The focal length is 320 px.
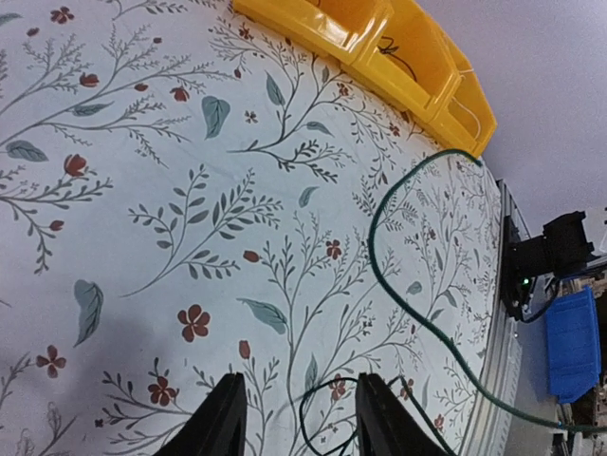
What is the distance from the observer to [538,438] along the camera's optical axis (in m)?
0.386

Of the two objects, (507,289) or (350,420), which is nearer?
(350,420)

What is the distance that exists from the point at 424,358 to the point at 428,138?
0.879 ft

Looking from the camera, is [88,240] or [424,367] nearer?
[88,240]

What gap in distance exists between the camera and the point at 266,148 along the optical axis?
20.3 cm

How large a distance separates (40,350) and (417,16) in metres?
0.492

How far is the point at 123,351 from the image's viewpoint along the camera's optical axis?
0.116 m

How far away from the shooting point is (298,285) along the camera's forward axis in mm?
184

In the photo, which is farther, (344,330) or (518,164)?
(518,164)

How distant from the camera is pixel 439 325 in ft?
0.870

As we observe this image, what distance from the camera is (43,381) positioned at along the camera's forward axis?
0.294 feet

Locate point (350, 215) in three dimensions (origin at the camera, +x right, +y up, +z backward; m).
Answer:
(0.036, 0.006, -0.233)

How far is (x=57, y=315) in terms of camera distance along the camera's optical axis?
0.103 metres

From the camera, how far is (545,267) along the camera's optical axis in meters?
0.389

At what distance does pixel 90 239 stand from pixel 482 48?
625mm

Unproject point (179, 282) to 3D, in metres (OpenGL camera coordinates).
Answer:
(-0.056, -0.028, -0.142)

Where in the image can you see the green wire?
[373,250]

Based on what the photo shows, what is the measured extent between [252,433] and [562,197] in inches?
28.54
